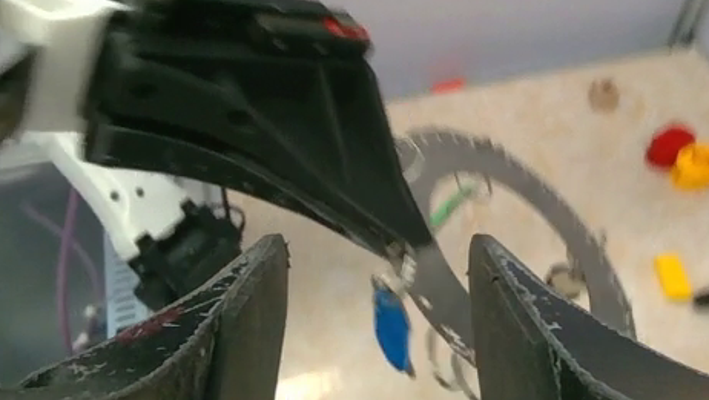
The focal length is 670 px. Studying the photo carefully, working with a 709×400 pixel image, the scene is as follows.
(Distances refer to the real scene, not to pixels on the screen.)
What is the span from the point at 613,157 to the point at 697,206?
4.43 inches

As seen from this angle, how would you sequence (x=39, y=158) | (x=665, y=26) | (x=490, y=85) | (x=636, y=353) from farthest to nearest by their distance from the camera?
(x=665, y=26), (x=490, y=85), (x=39, y=158), (x=636, y=353)

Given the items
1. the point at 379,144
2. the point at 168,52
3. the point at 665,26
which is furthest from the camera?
the point at 665,26

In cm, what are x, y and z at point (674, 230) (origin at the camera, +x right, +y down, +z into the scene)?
(36.3, 3.5, 73.1)

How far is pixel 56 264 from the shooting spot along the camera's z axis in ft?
2.32

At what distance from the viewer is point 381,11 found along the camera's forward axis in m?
0.82

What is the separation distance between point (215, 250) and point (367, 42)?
0.34 m

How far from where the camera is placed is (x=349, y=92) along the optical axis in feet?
0.84

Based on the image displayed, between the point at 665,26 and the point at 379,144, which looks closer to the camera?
the point at 379,144

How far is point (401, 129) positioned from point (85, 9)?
0.63m

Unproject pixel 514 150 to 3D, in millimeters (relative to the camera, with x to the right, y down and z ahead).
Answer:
(199, -61, 809)

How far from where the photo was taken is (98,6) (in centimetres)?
22.1

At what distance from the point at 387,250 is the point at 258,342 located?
0.429ft

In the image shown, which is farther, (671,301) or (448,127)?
(448,127)

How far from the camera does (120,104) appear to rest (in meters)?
0.22

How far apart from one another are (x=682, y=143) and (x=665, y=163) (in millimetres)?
31

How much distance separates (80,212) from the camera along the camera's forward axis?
750 millimetres

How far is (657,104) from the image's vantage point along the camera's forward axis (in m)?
0.86

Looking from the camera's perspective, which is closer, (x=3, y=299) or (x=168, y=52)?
(x=168, y=52)

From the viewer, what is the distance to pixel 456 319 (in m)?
0.24

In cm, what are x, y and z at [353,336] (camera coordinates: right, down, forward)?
(0.1, 13.2, 65.7)

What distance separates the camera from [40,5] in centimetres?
21.6

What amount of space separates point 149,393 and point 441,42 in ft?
2.81
